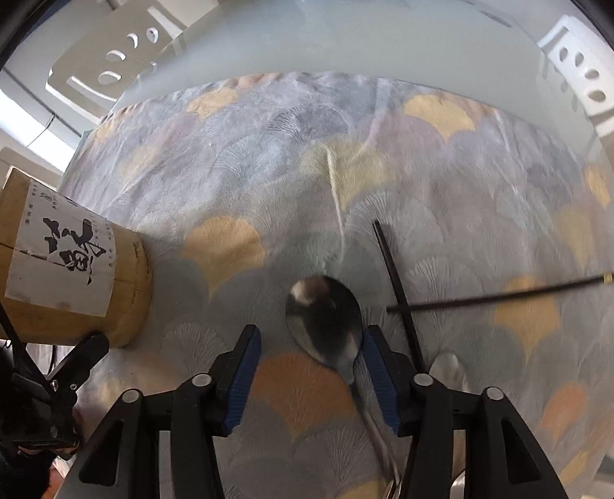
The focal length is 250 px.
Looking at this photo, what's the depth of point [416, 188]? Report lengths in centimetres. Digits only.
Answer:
13.8
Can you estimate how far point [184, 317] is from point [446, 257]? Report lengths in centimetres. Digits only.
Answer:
15.8
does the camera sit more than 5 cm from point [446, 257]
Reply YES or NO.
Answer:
YES.
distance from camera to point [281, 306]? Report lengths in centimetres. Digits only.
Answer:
13.0
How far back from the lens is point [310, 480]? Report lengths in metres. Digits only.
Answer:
0.097
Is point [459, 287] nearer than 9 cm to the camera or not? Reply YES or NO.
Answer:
NO.
